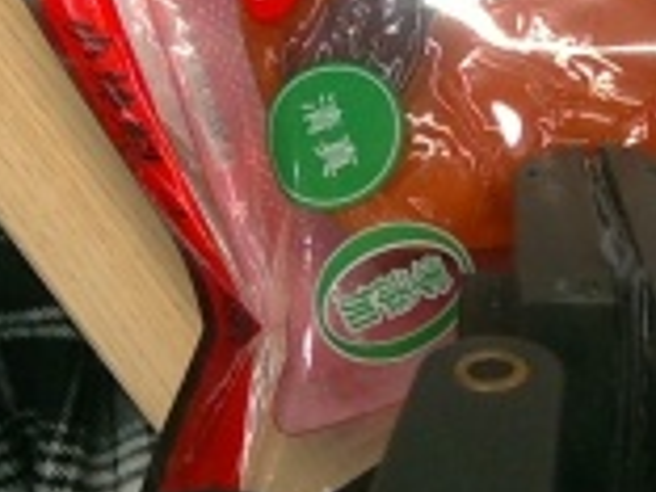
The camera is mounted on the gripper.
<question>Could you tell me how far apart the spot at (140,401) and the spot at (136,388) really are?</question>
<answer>0.2 centimeters.</answer>
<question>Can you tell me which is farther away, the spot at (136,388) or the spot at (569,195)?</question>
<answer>The spot at (136,388).</answer>
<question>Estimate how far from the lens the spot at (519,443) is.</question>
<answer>6.1 centimeters.</answer>
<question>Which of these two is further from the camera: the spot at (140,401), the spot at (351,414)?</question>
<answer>The spot at (140,401).</answer>
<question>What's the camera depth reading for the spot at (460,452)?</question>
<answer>6.2 centimeters.</answer>
